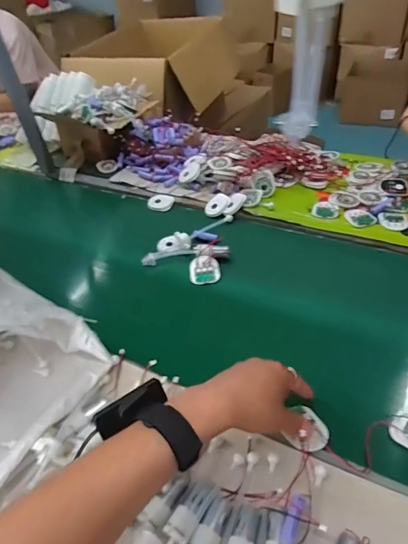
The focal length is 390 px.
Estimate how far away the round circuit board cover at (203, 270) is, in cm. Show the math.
Endpoints: (188, 270), (220, 270)
Physical size ≈ 5.6 cm
Size in the image = 220 − 188 = 32 px
Distance = focal length × physical size ÷ size in the image = 390 × 5.6 ÷ 32 = 68.2 cm
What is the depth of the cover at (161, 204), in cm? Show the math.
Endpoints: (147, 201), (173, 204)
Physical size ≈ 6.1 cm
Size in the image = √((173 − 147)² + (204 − 201)²) = 26 px
Distance = focal length × physical size ÷ size in the image = 390 × 6.1 ÷ 26 = 91.5 cm
